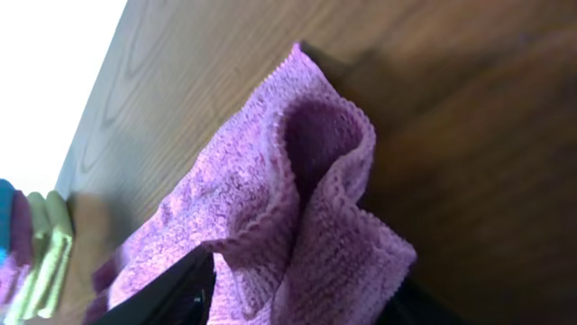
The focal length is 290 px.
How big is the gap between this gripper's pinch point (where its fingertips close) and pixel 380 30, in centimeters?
8.7

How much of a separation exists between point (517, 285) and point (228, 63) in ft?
0.519

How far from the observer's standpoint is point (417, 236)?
0.284ft

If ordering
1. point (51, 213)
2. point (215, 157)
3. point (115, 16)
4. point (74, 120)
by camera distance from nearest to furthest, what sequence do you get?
1. point (215, 157)
2. point (115, 16)
3. point (51, 213)
4. point (74, 120)

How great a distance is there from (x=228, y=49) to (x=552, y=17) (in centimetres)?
14.3

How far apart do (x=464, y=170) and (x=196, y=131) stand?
154mm

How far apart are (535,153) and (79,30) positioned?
477 millimetres

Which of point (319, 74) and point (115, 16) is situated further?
point (115, 16)

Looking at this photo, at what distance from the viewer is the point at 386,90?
0.321ft

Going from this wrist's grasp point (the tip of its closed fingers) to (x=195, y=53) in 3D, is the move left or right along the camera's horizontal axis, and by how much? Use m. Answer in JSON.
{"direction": "left", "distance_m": 0.062}

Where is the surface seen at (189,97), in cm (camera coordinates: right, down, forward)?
(-6.6, -4.4, 20.0)

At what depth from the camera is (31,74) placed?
1.352 feet

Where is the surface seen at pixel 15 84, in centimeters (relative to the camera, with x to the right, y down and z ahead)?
(-39.1, -11.1, 42.0)

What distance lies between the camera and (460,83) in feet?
0.269

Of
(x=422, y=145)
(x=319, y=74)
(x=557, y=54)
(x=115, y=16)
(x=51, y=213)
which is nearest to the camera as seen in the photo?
(x=557, y=54)

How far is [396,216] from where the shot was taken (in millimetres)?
92

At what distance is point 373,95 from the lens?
0.332 feet

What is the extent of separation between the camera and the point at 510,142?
2.86 inches

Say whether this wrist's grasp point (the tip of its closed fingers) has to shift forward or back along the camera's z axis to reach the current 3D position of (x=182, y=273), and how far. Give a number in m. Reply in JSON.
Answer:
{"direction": "back", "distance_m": 0.024}

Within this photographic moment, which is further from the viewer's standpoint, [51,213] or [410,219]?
[51,213]

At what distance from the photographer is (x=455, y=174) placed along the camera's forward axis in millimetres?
81

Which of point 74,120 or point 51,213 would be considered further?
point 74,120

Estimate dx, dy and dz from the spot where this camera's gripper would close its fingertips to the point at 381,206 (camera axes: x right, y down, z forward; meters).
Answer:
(0.031, -0.020, 0.001)

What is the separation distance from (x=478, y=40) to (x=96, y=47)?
18.11 inches

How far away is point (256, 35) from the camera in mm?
152

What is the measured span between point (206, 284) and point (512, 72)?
3.99 inches

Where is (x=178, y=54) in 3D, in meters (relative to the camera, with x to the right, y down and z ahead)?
(-0.080, -0.080, 0.219)
